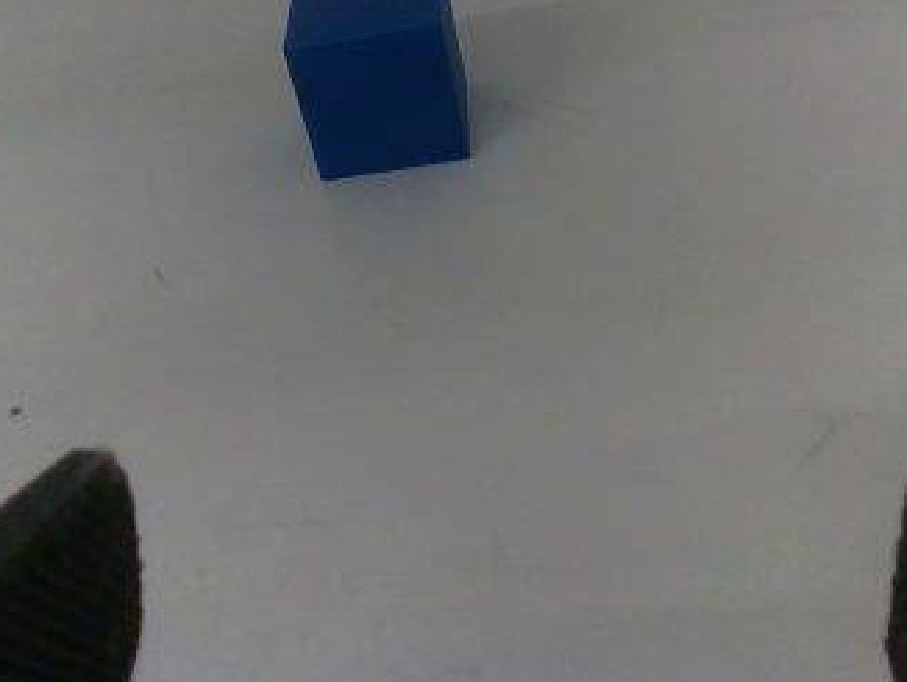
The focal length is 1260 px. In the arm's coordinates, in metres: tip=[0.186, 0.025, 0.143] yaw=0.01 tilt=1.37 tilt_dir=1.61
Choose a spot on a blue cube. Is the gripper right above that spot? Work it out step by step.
Blue cube: pixel (371, 48)
Spot straight below the gripper: below the image
Offset right in the image ≈ -0.046 m
Offset up in the image ≈ 0.273 m
Image right, in the arm's axes = (cos(yaw), sin(yaw)) = (cos(0.01), sin(0.01)) = (1.000, 0.010)
Image up, in the arm's axes = (-sin(yaw), cos(yaw)) = (-0.010, 1.000)
Move = offset right · image right + offset up · image up = -0.046 · (1.000, 0.010) + 0.273 · (-0.010, 1.000) = (-0.049, 0.273) m
Goal = tip + move = (0.186, 0.025) + (-0.049, 0.273) = (0.137, 0.298) m
Length of the move = √((-0.049)² + 0.273²) = 0.277 m
Lined up (within 0.02 m)? 0.277 ≥ 0.02, so no
